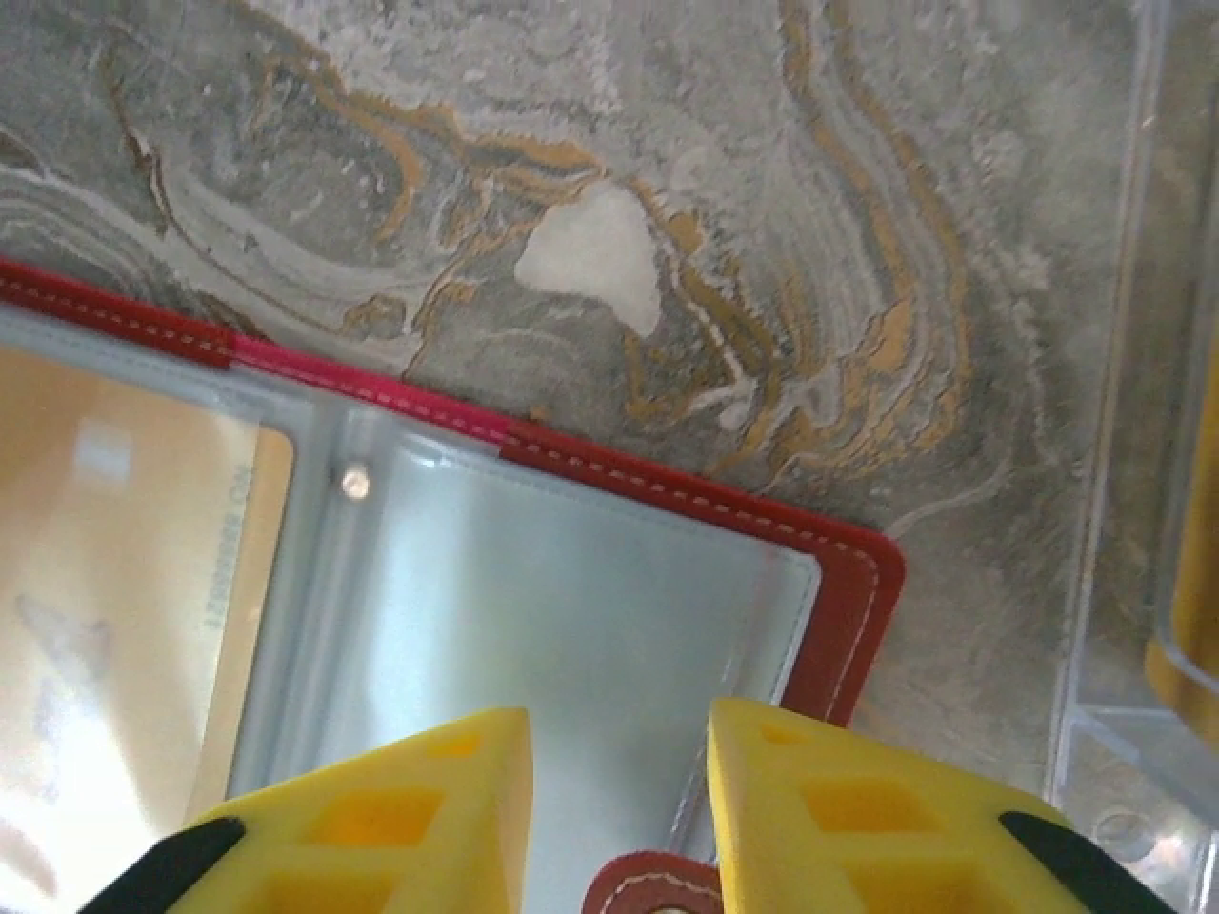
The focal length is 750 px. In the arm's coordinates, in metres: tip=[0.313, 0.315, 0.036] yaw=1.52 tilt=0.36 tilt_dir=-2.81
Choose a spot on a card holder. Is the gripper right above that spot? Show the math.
Card holder: at (471, 556)
Going straight down, the gripper lands at: (632, 695)
Offset right in the image ~ -0.023 m
Offset up in the image ~ 0.021 m
Image right, in the arm's axes = (cos(yaw), sin(yaw)) = (cos(1.52), sin(1.52)) = (0.051, 0.999)
Image up, in the arm's axes = (-sin(yaw), cos(yaw)) = (-0.999, 0.051)
Move = offset right * image right + offset up * image up = -0.023 * (0.051, 0.999) + 0.021 * (-0.999, 0.051) = (-0.022, -0.022) m
Target = tip + move = (0.313, 0.315) + (-0.022, -0.022) = (0.291, 0.293) m
Distance to move = sqrt((-0.022)**2 + (-0.022)**2) = 0.031 m
Lined up (within 0.02 m)? 0.031 >= 0.02, so no
